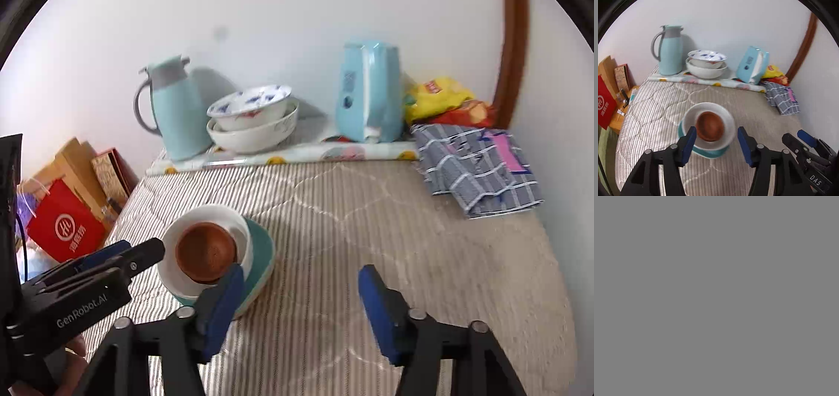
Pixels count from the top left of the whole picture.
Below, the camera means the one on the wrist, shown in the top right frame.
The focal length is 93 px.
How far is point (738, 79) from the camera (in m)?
0.488
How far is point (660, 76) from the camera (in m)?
0.351
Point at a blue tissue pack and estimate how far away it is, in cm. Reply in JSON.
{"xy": [751, 65], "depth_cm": 40.0}
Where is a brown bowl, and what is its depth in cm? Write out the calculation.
Location: (710, 126)
Opposite edges: (706, 111), (713, 141)
Apparent size = √((713 − 706)² + (141 − 111)²) = 31 px
Real size ≈ 7.3 cm
Depth = focal length × real size ÷ apparent size = 93 × 7.3 ÷ 31 = 21.9 cm
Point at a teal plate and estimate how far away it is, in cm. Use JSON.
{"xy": [709, 153], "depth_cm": 19.8}
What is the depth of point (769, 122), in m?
0.349
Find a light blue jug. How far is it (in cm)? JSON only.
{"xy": [670, 50], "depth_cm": 30.6}
